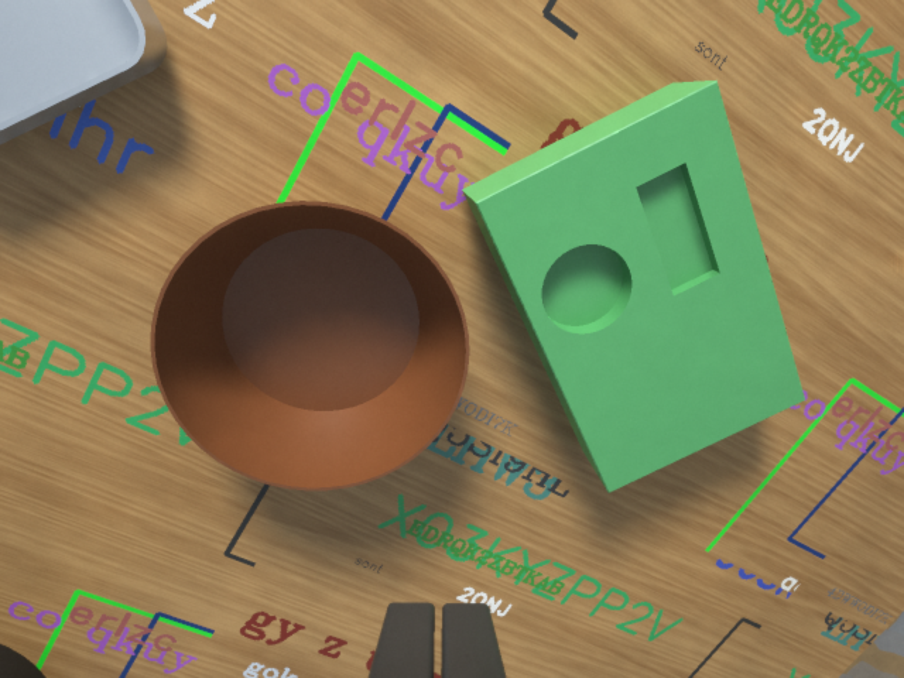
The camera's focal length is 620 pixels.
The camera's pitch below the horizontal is 68 deg.
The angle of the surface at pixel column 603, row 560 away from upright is 90 deg.
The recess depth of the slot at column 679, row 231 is 0.005 m.
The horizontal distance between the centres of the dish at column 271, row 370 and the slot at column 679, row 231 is 0.132 m.
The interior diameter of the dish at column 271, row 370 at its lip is 0.102 m.
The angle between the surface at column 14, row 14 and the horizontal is 0 deg.
